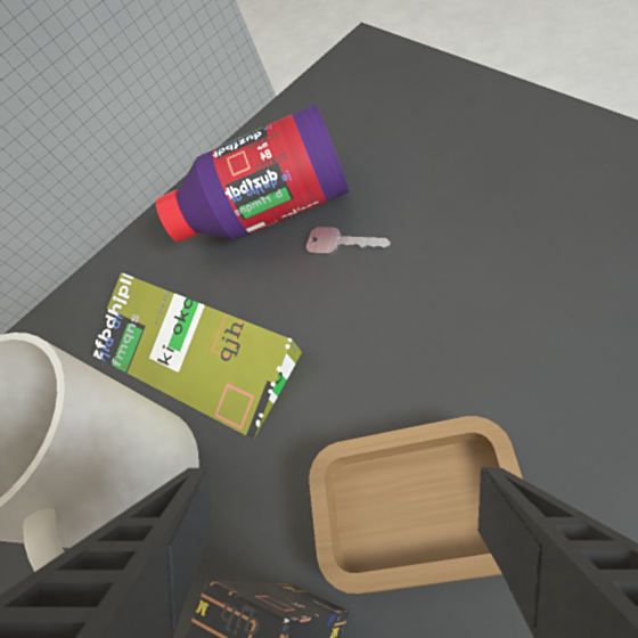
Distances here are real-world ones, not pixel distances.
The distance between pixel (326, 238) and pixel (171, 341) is 111 mm.
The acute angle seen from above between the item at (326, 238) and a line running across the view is 15°.
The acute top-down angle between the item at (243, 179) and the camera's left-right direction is 15°.
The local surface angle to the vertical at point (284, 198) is 8°.
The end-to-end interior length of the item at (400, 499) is 73 mm.
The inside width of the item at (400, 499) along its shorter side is 46 mm.
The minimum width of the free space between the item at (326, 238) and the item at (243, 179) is 12 mm.
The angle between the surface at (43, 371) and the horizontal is 90°.
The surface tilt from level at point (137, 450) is 90°.
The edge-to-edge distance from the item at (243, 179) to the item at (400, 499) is 143 mm.
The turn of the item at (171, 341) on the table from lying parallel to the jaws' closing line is 29°.
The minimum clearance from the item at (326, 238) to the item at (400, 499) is 113 mm.
